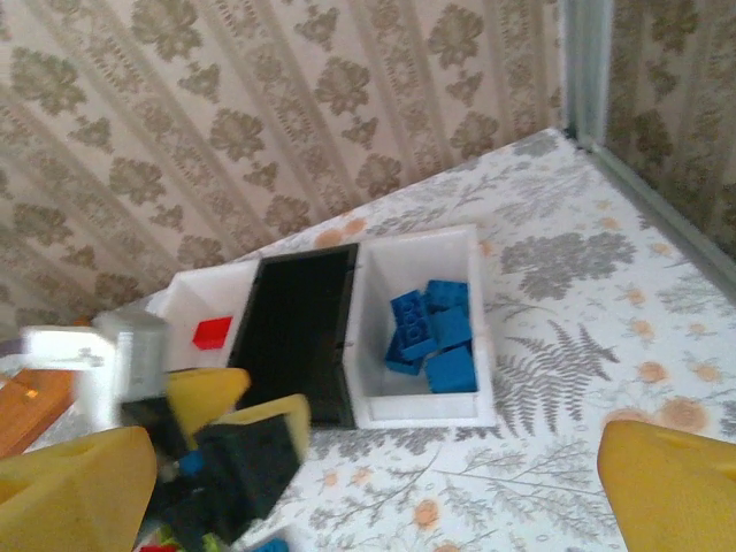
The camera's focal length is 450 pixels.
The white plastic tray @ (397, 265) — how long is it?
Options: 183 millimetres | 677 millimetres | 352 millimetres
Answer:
183 millimetres
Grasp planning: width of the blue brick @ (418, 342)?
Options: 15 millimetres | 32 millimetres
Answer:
32 millimetres
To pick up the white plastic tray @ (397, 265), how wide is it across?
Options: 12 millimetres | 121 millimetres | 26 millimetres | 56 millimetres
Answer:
121 millimetres
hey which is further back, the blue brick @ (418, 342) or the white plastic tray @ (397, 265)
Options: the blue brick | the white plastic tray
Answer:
the white plastic tray
